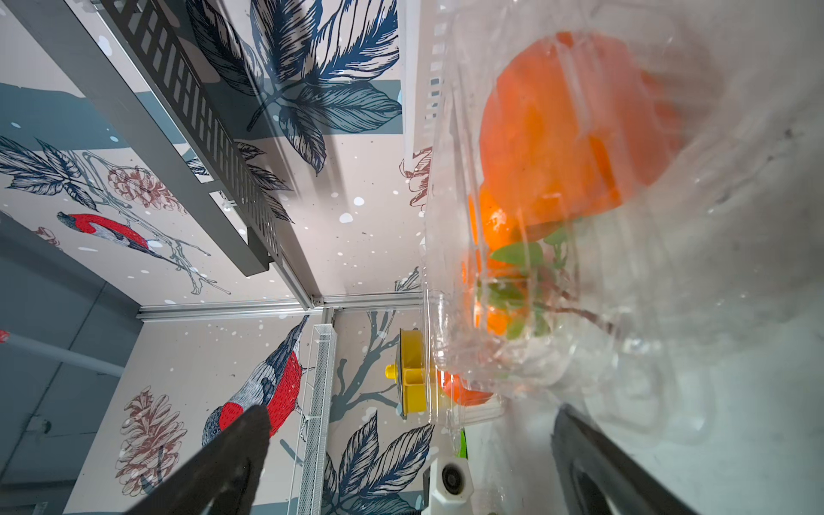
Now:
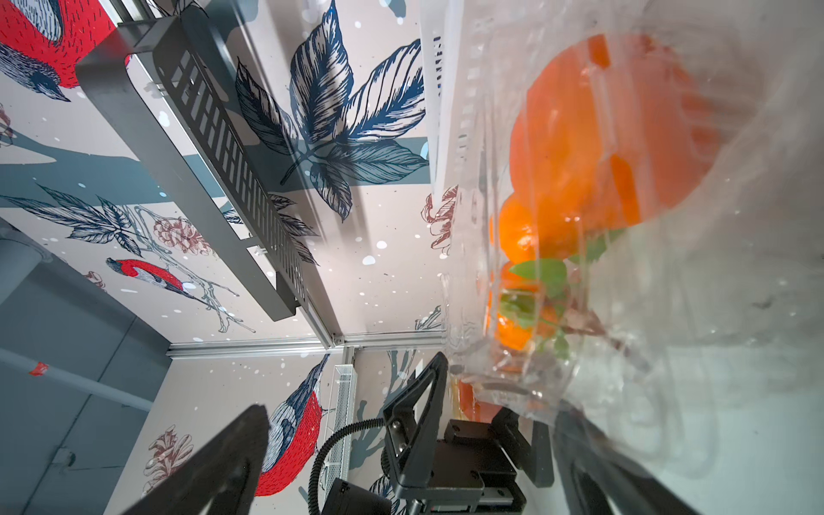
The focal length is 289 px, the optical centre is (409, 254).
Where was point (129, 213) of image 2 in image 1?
[77, 160]
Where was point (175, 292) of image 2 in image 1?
[140, 251]
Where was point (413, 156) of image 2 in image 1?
[390, 102]
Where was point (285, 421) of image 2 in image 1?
[264, 380]
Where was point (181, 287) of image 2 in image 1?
[146, 246]
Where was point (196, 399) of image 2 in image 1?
[171, 361]
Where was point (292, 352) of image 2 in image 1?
[270, 314]
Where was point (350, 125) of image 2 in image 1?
[321, 63]
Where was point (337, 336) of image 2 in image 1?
[316, 297]
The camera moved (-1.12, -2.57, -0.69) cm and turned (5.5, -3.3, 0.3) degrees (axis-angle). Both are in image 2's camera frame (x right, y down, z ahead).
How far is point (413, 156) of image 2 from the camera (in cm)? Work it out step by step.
Match in image 1: (390, 102)
Lens distortion: small, but non-square pixels can throw off triangulation
Depth ≈ 47.7 cm
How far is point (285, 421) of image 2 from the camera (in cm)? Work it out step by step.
Match in image 1: (264, 380)
Lens distortion: small, but non-square pixels can throw off triangulation
Depth ≈ 82.0 cm
